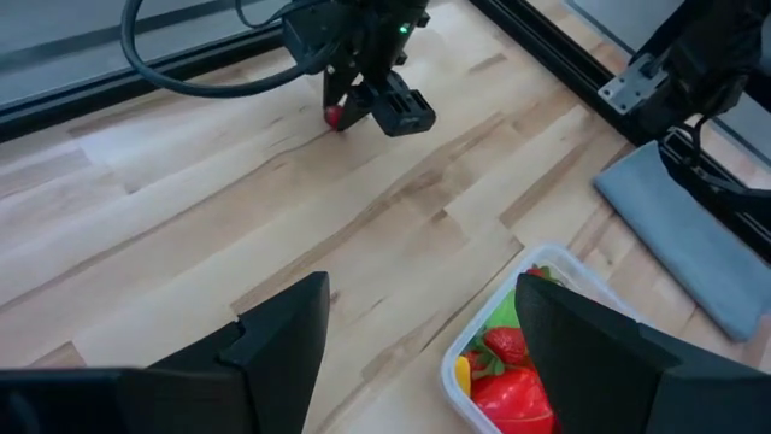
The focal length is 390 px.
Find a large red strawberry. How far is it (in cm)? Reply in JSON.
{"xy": [504, 338], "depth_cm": 29.7}
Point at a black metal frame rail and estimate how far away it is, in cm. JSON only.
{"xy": [549, 46], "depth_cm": 58.6}
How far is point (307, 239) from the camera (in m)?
0.358
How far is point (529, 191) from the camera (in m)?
0.459
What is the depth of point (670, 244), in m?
0.467
